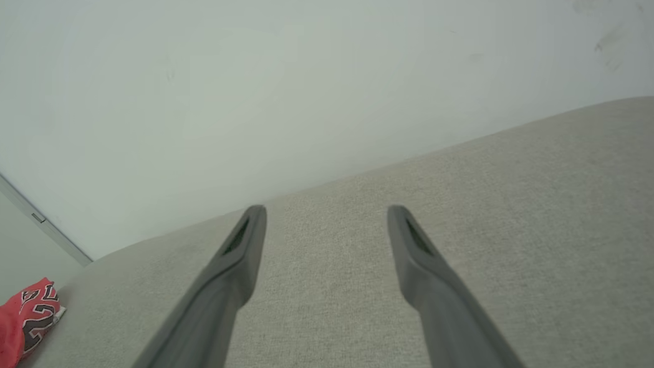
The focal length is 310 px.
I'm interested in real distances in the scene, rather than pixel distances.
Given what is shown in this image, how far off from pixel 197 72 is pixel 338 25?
0.951ft

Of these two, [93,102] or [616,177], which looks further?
[93,102]

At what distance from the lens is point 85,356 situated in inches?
13.52

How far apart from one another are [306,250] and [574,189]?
27.0 centimetres

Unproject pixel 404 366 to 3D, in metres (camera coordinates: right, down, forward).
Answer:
(0.052, 0.124, 0.200)

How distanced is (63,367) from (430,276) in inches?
19.01

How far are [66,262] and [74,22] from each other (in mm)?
708

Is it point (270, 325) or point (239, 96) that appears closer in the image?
point (270, 325)

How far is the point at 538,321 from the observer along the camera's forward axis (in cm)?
19.3

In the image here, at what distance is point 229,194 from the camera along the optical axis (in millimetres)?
739

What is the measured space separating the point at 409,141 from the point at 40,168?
94.1 centimetres

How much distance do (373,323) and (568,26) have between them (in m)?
0.58

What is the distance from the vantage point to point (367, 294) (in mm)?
261

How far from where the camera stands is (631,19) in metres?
0.48

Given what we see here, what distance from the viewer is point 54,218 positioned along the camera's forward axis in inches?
33.90

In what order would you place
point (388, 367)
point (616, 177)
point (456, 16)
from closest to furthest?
point (388, 367)
point (616, 177)
point (456, 16)

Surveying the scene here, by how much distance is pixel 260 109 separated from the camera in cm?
62.6

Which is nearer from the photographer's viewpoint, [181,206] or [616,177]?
[616,177]

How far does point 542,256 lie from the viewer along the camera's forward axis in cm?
23.1

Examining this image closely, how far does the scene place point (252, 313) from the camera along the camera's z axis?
295mm

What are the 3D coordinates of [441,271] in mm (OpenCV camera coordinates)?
(30, 23, 78)

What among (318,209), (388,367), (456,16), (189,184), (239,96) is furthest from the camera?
(189,184)

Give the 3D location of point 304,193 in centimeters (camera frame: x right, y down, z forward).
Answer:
(-3.8, 1.5, 50.6)
